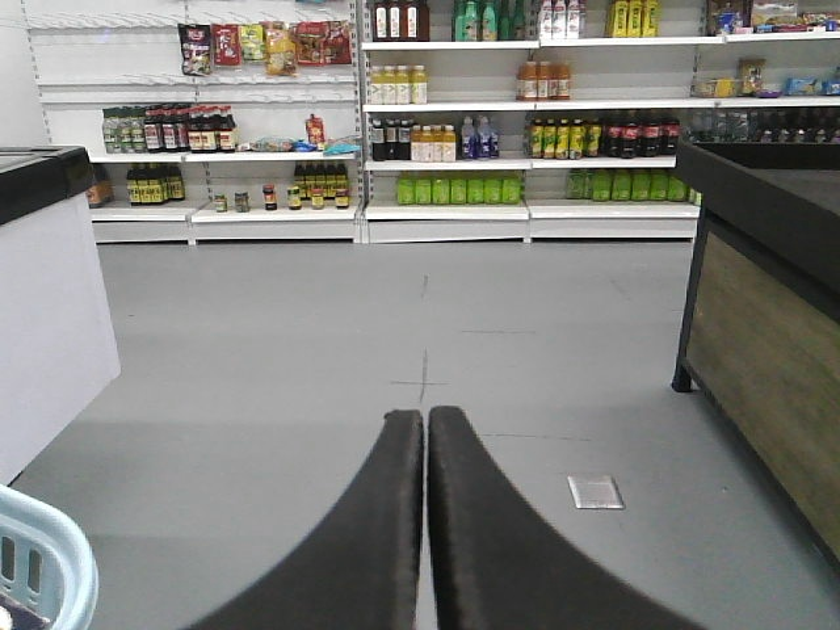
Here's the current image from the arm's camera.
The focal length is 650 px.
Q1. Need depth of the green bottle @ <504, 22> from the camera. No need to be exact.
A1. 134 in

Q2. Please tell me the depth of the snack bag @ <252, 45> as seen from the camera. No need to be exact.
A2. 140 in

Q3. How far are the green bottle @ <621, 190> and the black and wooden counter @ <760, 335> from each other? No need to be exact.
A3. 88 in

